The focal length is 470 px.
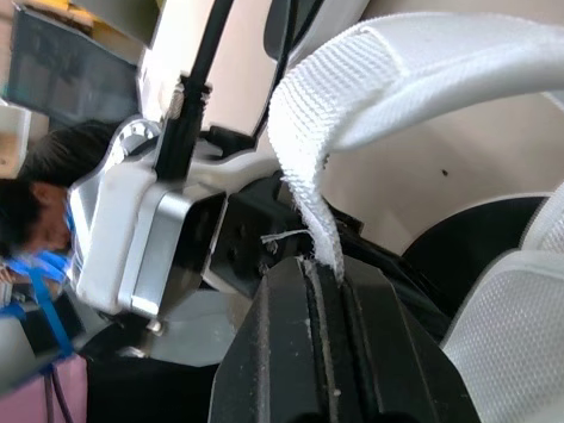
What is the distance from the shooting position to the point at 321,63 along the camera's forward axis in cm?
8.0

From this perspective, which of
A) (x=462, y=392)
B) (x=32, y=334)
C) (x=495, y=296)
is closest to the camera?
(x=462, y=392)

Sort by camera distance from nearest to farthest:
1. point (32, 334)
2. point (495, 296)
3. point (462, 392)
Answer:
point (462, 392)
point (495, 296)
point (32, 334)

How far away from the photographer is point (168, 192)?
0.451ft

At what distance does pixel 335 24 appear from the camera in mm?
280

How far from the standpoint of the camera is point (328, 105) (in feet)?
0.24

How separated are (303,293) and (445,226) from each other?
0.473 ft

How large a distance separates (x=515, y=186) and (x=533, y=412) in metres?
0.10

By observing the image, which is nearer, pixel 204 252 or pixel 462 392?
pixel 462 392

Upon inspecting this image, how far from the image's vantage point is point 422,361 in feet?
0.21

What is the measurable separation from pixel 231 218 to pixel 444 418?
0.412 ft

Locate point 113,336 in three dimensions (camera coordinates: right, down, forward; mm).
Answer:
(-123, 92, 338)

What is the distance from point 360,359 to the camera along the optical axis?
2.47 inches

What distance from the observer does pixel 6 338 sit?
1.036 feet

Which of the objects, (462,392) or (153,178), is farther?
(153,178)

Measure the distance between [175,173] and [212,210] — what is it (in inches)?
0.89

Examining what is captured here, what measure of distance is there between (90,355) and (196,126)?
0.26m

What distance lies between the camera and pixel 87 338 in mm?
335

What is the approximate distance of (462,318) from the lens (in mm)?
145

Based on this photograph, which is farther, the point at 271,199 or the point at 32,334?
the point at 32,334

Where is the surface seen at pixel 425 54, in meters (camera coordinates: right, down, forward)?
(0.021, -0.023, 0.069)

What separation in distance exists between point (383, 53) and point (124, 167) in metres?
0.09

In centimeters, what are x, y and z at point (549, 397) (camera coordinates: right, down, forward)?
(6.5, 4.5, 11.2)
